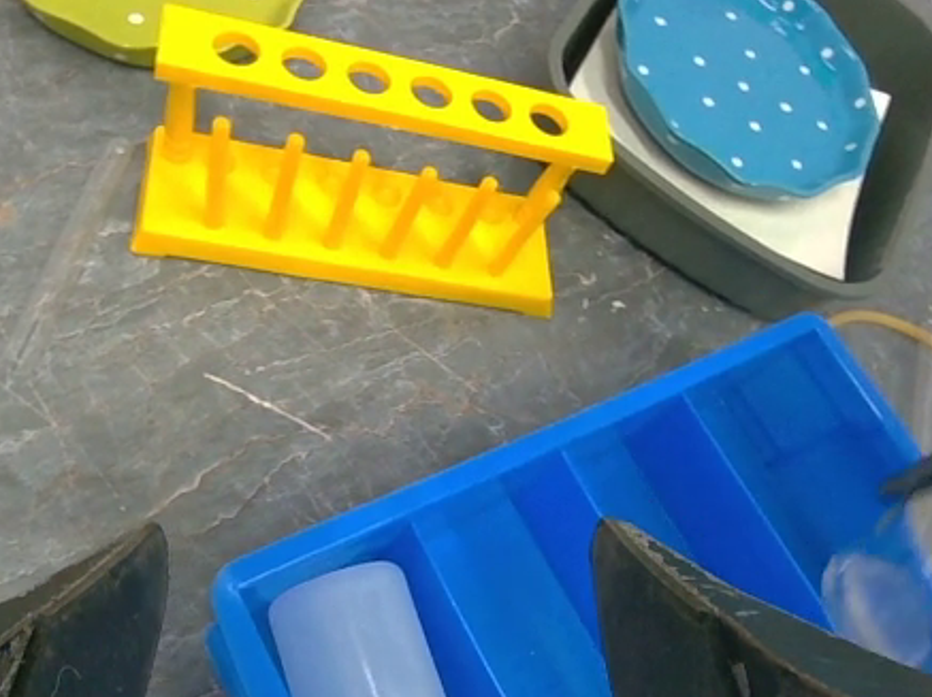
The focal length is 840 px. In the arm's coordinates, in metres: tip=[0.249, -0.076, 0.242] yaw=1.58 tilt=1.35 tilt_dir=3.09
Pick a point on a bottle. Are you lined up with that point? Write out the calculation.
Bottle: at (359, 668)
Going straight down, the gripper lands at: (263, 689)
Offset right in the image ≈ 0.039 m
Offset up in the image ≈ 0.015 m
Image right, in the arm's axes = (cos(yaw), sin(yaw)) = (cos(1.58), sin(1.58)) = (-0.009, 1.000)
Image up, in the arm's axes = (-sin(yaw), cos(yaw)) = (-1.000, -0.009)
Move = offset right × image right + offset up × image up = 0.039 × (-0.009, 1.000) + 0.015 × (-1.000, -0.009) = (-0.015, 0.039) m
New position = tip + move = (0.249, -0.076) + (-0.015, 0.039) = (0.234, -0.037) m
Length of the move = √((-0.015)² + 0.039²) = 0.042 m
Lined up (within 0.02 m)? 0.042 ≥ 0.02, so no
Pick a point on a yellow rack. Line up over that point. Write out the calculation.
Yellow rack: at (231, 201)
Going straight down, the gripper lands at: (263, 689)
Offset right in the image ≈ -0.026 m
Offset up in the image ≈ 0.262 m
Image right, in the arm's axes = (cos(yaw), sin(yaw)) = (cos(1.58), sin(1.58)) = (-0.009, 1.000)
Image up, in the arm's axes = (-sin(yaw), cos(yaw)) = (-1.000, -0.009)
Move = offset right × image right + offset up × image up = -0.026 × (-0.009, 1.000) + 0.262 × (-1.000, -0.009) = (-0.262, -0.028) m
New position = tip + move = (0.249, -0.076) + (-0.262, -0.028) = (-0.013, -0.104) m
Length of the move = √((-0.262)² + (-0.028)²) = 0.263 m
Lined up before moving (within 0.02 m)? 0.263 ≥ 0.02, so no
